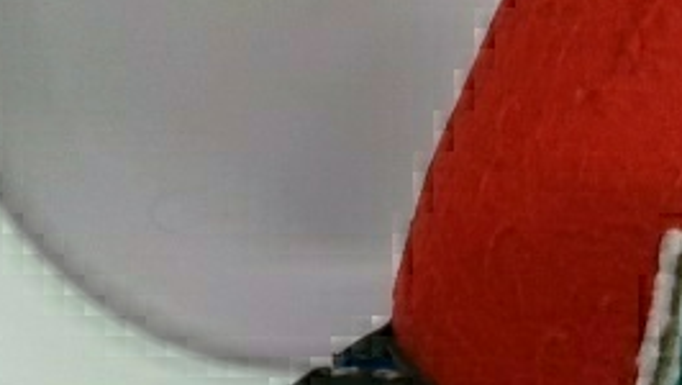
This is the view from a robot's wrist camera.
depth reading for point <457, 370>: 12.9 cm
depth reading for point <367, 245>: 26.2 cm
depth reading for point <349, 273>: 26.3 cm
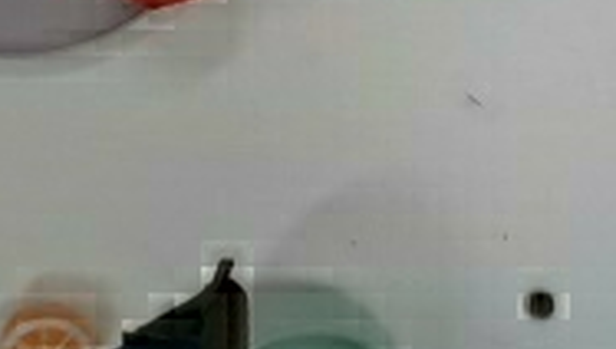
depth reading for point <44, 212>: 51.5 cm
depth reading for point <370, 143>: 52.4 cm
depth reading for point <64, 337>: 51.3 cm
